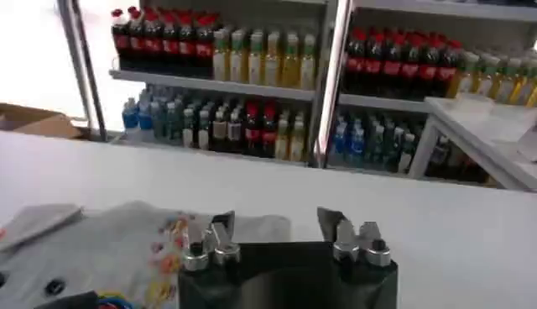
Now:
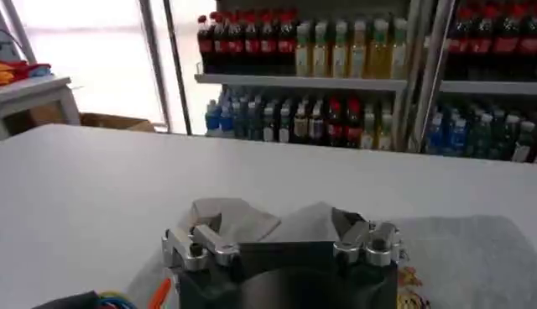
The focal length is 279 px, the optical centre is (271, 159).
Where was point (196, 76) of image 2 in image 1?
[111, 72]
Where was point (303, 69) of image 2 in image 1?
[221, 73]
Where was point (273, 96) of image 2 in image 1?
[195, 97]
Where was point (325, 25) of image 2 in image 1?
[243, 33]
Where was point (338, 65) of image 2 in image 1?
[254, 72]
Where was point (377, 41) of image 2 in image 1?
[288, 53]
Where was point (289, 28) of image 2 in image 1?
[207, 33]
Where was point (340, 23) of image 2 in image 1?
[255, 32]
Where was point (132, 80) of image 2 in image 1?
[45, 68]
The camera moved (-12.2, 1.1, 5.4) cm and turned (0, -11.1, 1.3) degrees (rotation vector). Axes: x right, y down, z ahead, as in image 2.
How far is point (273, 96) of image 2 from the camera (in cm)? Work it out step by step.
Match in image 1: (195, 97)
Lens distortion: small
With the camera's turn undone = (195, 97) rotated by (0, 11.1, -1.3) degrees = (249, 100)
Parallax in x = 249 - 273 = -24 px
Pixels from centre = 249 - 271 = -22 px
Depth = (focal length · move right - pixels from centre · move ahead) / parallax = (279 · (-12.2) - (-22) · 5.4) / (-24) = (-3403.8 - (-118.8)) / (-24) = -3285 / (-24) = 136.9 cm
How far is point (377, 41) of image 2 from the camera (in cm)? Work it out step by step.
Match in image 1: (288, 53)
Lens distortion: small
With the camera's turn undone = (288, 53) rotated by (0, 11.1, -1.3) degrees = (341, 49)
Parallax in x = 341 - 377 = -36 px
Pixels from centre = 341 - 271 = 70 px
Depth = (focal length · move right - pixels from centre · move ahead) / parallax = (279 · (-12.2) - 70 · 5.4) / (-36) = (-3403.8 - 378) / (-36) = -3781.8 / (-36) = 105.1 cm
